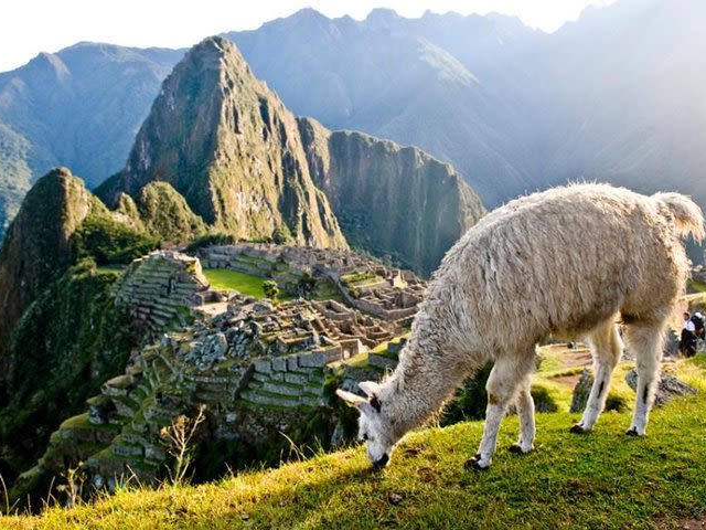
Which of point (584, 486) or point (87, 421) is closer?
point (584, 486)

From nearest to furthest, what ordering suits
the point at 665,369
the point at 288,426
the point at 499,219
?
1. the point at 499,219
2. the point at 665,369
3. the point at 288,426

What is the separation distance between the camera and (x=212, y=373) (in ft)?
67.5

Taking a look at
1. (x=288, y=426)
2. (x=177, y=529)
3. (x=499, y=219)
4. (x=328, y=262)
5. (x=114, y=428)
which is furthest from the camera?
(x=328, y=262)

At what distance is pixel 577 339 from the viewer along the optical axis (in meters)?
4.87

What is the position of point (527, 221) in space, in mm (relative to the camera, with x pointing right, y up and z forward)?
(1601, 398, 4565)

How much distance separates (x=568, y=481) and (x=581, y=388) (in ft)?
13.9

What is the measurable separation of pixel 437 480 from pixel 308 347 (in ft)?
53.5

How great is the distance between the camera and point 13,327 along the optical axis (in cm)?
7877

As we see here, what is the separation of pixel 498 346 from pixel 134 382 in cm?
2534

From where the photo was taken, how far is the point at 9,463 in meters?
36.7

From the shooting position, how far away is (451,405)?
12.5 m

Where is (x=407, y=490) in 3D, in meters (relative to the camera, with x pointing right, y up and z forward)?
(0.47, -1.95, 4.30)

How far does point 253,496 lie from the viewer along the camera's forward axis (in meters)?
4.34

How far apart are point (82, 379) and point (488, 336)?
2243 inches

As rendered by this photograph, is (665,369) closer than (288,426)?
Yes

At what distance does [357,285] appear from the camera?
52.4m

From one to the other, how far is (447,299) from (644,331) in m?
2.04

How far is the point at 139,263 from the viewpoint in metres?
59.6

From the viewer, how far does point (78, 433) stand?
77.7 feet

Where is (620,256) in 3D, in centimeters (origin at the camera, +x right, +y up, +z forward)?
(247, 8, 462)

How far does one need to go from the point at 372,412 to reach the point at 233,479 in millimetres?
1469
